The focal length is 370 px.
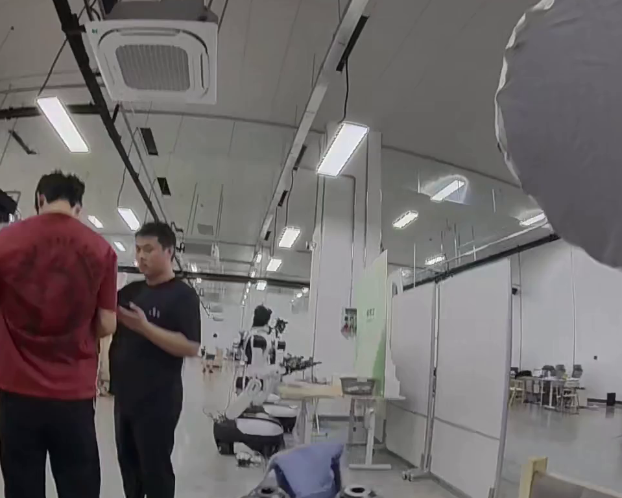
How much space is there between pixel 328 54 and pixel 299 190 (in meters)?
4.014

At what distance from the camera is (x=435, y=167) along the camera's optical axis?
7.751m

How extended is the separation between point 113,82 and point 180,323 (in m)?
2.514

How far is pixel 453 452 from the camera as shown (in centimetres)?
247.2

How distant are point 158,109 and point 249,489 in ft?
20.755

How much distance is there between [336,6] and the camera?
163.91 inches

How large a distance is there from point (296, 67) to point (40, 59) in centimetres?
404.0

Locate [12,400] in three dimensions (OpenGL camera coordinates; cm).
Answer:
(-93.4, -41.8, -82.7)

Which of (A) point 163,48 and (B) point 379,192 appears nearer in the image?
(A) point 163,48

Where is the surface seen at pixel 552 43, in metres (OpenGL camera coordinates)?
(0.649, 0.602, -0.789)

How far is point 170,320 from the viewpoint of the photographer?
1609mm

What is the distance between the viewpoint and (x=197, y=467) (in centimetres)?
284.6

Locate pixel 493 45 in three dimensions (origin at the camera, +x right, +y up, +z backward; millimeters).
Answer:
(2484, 2959, -4356)

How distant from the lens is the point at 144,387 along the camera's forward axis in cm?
154.2

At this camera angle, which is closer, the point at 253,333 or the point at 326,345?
the point at 253,333

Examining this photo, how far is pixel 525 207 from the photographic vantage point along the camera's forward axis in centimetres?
858.9

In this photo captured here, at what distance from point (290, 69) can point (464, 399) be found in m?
5.093

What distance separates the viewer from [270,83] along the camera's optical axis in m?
5.714

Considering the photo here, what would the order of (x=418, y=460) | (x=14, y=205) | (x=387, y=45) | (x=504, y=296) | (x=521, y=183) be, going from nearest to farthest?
1. (x=521, y=183)
2. (x=504, y=296)
3. (x=418, y=460)
4. (x=387, y=45)
5. (x=14, y=205)

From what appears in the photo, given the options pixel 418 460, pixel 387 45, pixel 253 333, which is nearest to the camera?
pixel 418 460

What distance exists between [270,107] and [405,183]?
11.466ft

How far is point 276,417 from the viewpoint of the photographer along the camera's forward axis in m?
4.027

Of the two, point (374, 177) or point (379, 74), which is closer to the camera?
point (379, 74)
